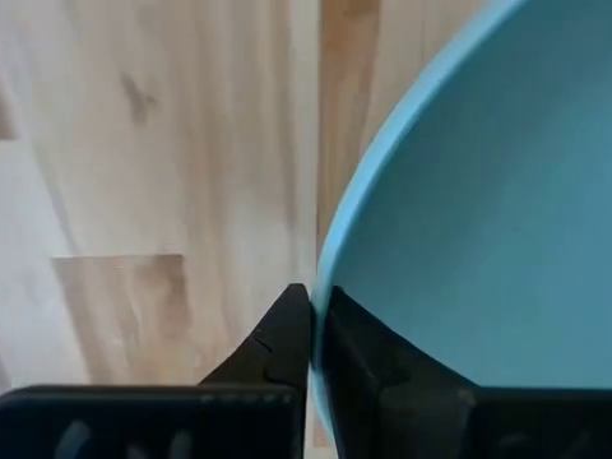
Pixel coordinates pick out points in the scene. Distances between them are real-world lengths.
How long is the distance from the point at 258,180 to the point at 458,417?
0.096 metres

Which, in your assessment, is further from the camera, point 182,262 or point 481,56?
point 182,262

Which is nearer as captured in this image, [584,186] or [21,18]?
[21,18]

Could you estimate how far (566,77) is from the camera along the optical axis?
0.111 meters

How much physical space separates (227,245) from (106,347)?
0.211ft

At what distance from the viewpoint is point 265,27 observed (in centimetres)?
10.8

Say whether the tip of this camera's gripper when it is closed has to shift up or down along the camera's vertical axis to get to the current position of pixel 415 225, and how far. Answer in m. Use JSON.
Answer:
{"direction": "up", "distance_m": 0.021}

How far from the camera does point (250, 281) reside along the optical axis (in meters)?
0.141

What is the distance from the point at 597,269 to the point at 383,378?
0.393 feet

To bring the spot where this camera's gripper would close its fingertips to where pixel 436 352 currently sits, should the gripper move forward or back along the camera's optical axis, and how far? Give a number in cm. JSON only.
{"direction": "forward", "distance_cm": 2.8}

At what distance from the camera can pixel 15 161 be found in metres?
0.117

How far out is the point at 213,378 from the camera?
0.200 feet

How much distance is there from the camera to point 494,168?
11.8 cm

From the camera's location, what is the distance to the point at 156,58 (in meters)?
0.109

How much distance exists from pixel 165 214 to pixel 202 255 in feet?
0.060

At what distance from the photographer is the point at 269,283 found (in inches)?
5.57

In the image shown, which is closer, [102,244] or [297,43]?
[297,43]

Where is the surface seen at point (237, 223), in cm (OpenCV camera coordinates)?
(-2.2, -0.2, 13.1)

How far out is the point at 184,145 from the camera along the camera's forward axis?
0.119 metres

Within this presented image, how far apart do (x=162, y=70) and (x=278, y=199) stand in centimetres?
4.9

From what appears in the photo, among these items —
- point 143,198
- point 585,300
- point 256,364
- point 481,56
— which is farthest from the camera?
point 585,300

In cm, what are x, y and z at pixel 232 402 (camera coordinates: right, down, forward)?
(-0.6, 1.5, 3.5)

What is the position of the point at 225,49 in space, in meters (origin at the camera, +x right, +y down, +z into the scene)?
(-0.022, -0.048, 0.109)

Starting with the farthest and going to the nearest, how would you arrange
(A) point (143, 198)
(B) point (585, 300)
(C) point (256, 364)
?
(B) point (585, 300)
(A) point (143, 198)
(C) point (256, 364)

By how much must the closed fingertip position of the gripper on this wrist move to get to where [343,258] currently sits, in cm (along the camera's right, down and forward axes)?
(0.7, -1.3, 0.0)

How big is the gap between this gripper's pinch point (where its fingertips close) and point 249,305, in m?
0.043
